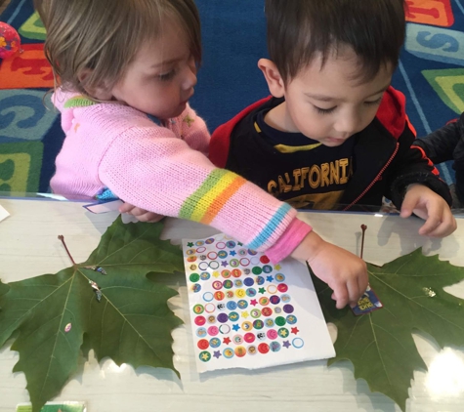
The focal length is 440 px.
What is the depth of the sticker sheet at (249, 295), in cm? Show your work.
Endpoints: (188, 303), (319, 303)
Actual span ≈ 15.9 cm
Span in pixels = 319 - 188 = 131 px
Depth = focal length × actual span / span in pixels = 440 × 15.9 / 131 = 53.4 cm
